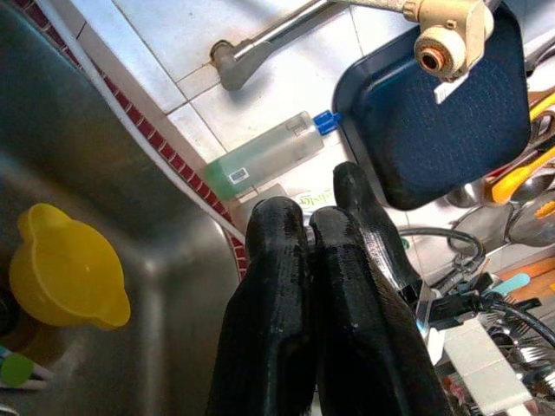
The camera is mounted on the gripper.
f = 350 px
Operator: Find which of point x=386, y=243 and point x=209, y=164 lies farther from the camera.
Robot: point x=209, y=164
Operator: Camera distance of point x=163, y=117 (millimetres)?
Robot: 461
Operator: Depth of point x=94, y=18 minus depth of point x=337, y=287 (millimetres)?
Robot: 312
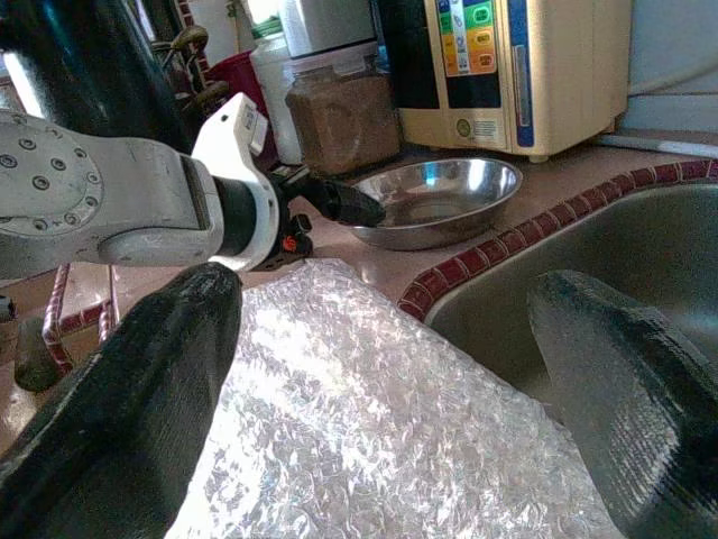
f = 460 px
Operator: Find which of point x=672, y=102 and point x=256, y=402 lies farther from the camera.
Robot: point x=672, y=102
Operator: Camera distance of point x=79, y=215 (millimetres)?
Robot: 188
Operator: Depth of point x=164, y=245 minus depth of point x=226, y=322 (millimetres)?
Robot: 136
